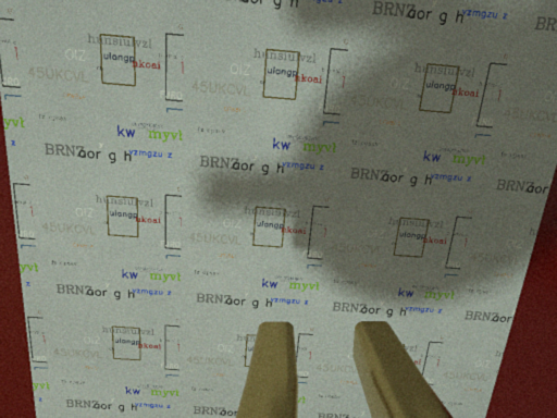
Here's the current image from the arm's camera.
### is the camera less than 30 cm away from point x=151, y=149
Yes.

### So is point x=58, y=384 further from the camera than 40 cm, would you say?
No.

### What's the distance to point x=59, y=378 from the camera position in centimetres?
Approximately 17.1 cm.

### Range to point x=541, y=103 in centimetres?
Approximately 14.2 cm.

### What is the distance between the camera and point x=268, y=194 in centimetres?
Approximately 14.9 cm.

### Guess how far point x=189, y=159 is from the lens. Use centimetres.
Approximately 14.5 cm.

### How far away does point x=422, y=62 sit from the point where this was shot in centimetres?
Approximately 13.7 cm.

